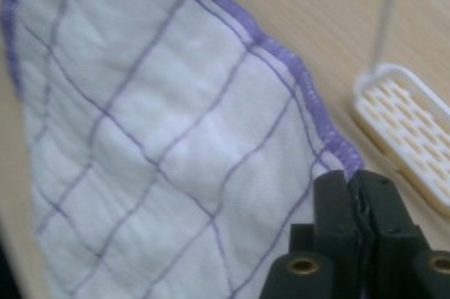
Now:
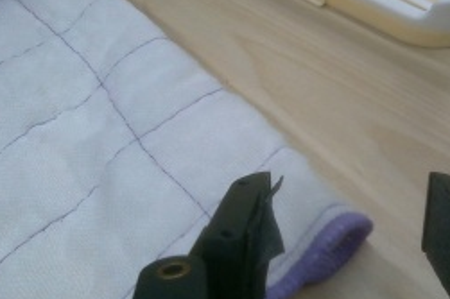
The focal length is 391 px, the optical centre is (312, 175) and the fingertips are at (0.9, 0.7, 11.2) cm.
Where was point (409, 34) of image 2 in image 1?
[440, 208]
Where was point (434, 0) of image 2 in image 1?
out of view
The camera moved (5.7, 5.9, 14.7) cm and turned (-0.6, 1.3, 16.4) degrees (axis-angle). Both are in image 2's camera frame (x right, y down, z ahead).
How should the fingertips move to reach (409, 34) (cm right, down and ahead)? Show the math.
Match in image 1: (440, 208)
Lens distortion: small
Corrected for the turn = (440, 208) rotated by (0.6, -1.3, -16.4) degrees = (434, 168)
Disparity in y = 168 − 34 = 134 px
Pixels from centre = 168 − 175 = -7 px
Depth = (focal length × move down − pixels from centre × move ahead) / disparity = (391 × 5.9 − (-7) × 14.7) / 134 = (2306.9 − (-102.9)) / 134 = 2409.8 / 134 = 18.0 cm
Right of the camera = (x − centre x) × depth / focal length = (409 − 312) × 18.0 / 391 = 4.5 cm
Down from the camera = (y − centre y) × depth / focal length = (34 − 175) × 18.0 / 391 = -6.5 cm
Offset = (right, down, depth) − fingertips = (4.5, -6.5, 18.0) − (0.9, 0.7, 11.2) = (3.6, -7.2, 6.8) cm
Between the fingers? no
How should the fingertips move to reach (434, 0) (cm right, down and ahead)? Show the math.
Match in image 1: out of view, so can't triangulate
Estimated depth ≈ 18.0 cm
Right of the camera = (x − centre x) × depth / focal length = (434 − 312) × 18.0 / 391 = 5.6 cm
Down from the camera = (y − centre y) × depth / focal length = (0 − 175) × 18.0 / 391 = -8.1 cm
Offset = (right, down, depth) − fingertips = (5.6, -8.1, 18.0) − (0.9, 0.7, 11.2) = (4.7, -8.8, 6.8) cm
Between the fingers? no
